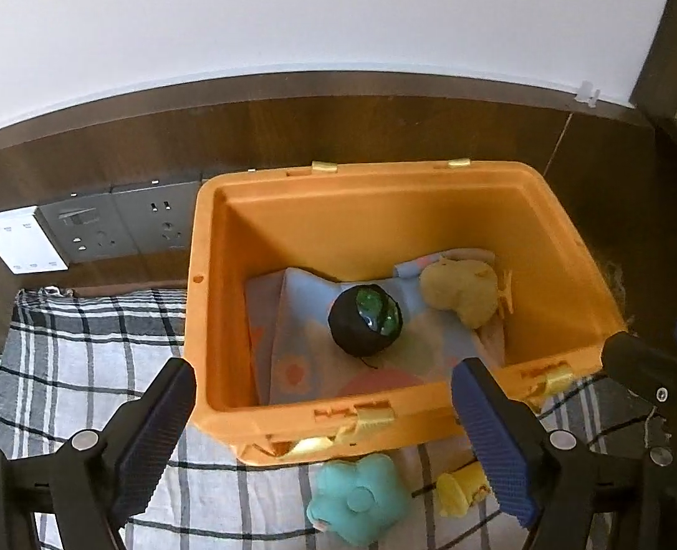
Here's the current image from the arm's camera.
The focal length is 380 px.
Work out how far the spot at 242,273 is from the camera's viewpoint. Answer in a sentence.
The scene depth at the spot at 242,273 is 32.4 centimetres.

I want to know how far the spot at 186,443 is from the spot at 344,256. Answer in a sentence.
The Euclidean distance from the spot at 186,443 to the spot at 344,256 measures 22.0 centimetres.

Estimate the true distance between the spot at 326,524 and the spot at 93,122. Answer in a sentence.
The spot at 93,122 lies at a distance from the spot at 326,524 of about 34.3 centimetres.

The spot at 186,443 is how far from the camera? Answer in a sentence.
The z-distance from the camera to the spot at 186,443 is 28.8 centimetres.

Looking at this photo, what's the depth of the spot at 87,136? Answer in a sentence.
The spot at 87,136 appears at a camera distance of 21.3 centimetres.

How far does the camera sit from the spot at 326,524? Answer in a sentence.
The distance from the camera to the spot at 326,524 comes out to 25.6 centimetres.

